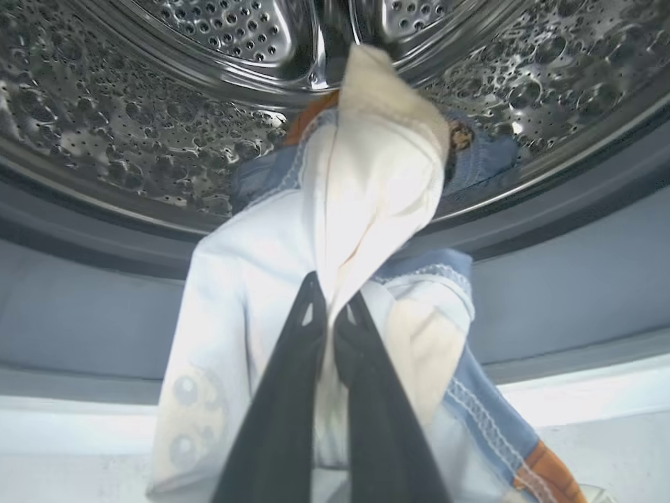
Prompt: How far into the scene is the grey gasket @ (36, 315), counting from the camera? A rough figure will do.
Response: 14 centimeters

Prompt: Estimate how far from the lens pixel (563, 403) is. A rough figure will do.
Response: 19 centimeters

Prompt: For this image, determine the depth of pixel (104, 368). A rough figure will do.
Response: 16 centimeters

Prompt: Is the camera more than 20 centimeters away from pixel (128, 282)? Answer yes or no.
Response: no

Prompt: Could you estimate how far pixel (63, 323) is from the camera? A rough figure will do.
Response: 15 centimeters

